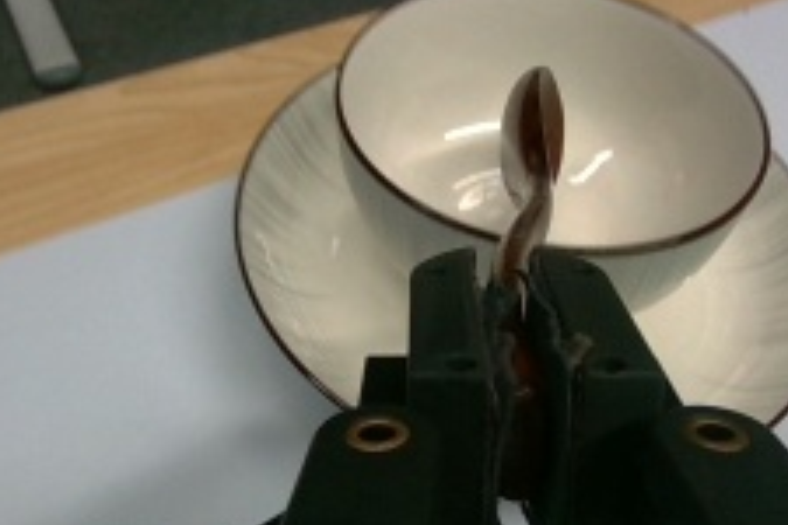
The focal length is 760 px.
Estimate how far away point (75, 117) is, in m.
0.31
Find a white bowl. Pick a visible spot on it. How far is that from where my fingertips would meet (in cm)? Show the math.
Where the fingertips would meet: pixel (498, 304), depth ~ 11.2 cm
White bowl: pixel (663, 120), depth ~ 22.9 cm
Forward = object depth - fingertip depth = 22.9 - 11.2 = 11.7 cm
Right of the fingertips ~ 6.0 cm
Down from the fingertips ~ -5.4 cm
Distance = sqrt(forward**2 + right**2 + down**2) = sqrt(11.7**2 + 6.0**2 + (-5.4)**2) = 14.2 cm
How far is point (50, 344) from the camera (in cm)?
22.4
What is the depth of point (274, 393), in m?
0.22
